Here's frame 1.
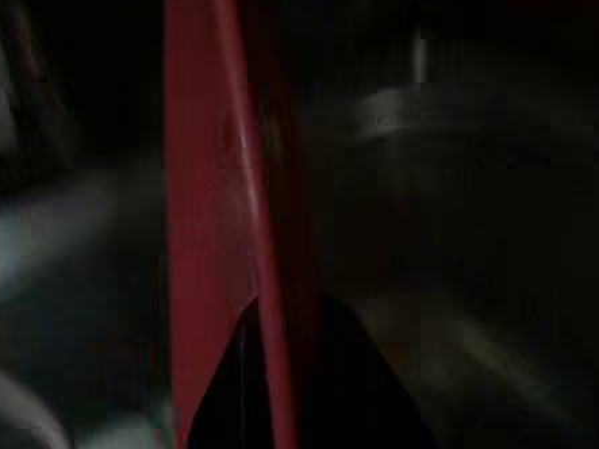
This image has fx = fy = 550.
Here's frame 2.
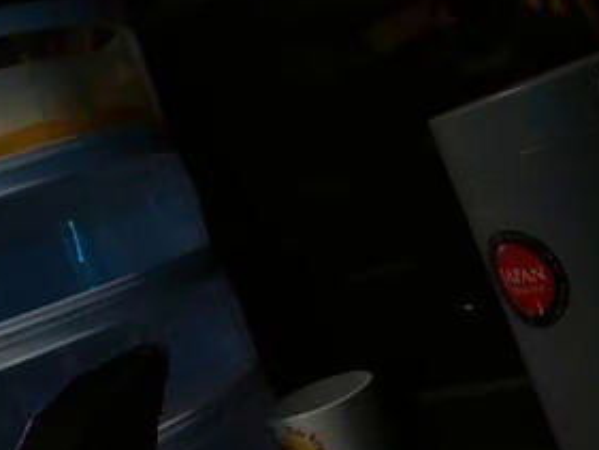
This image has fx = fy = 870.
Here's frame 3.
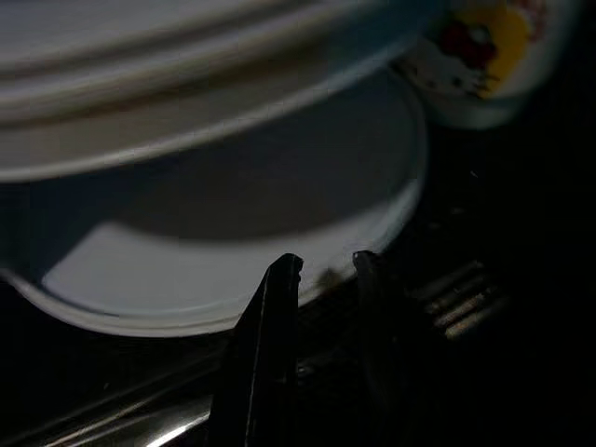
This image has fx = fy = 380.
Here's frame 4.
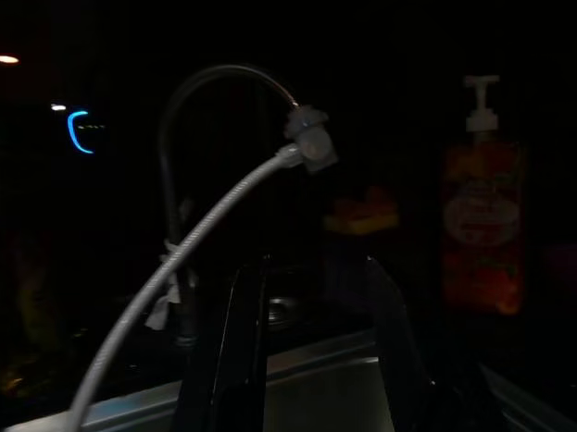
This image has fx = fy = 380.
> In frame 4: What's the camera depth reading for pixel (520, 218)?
41.0 centimetres
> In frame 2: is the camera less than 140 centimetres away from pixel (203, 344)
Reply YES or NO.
YES
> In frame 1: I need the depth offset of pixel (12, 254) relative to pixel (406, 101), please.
-5.1 centimetres
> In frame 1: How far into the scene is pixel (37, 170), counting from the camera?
33.9 centimetres
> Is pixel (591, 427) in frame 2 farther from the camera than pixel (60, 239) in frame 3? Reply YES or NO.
YES
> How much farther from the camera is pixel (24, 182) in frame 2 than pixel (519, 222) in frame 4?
14.2 centimetres
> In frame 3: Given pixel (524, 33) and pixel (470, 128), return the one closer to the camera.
pixel (524, 33)
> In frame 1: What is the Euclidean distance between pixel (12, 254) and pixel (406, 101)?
27.4 centimetres
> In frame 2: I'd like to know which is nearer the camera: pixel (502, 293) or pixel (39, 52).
pixel (502, 293)
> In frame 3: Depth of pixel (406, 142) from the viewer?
18.3 centimetres
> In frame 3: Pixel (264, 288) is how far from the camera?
8.6 centimetres
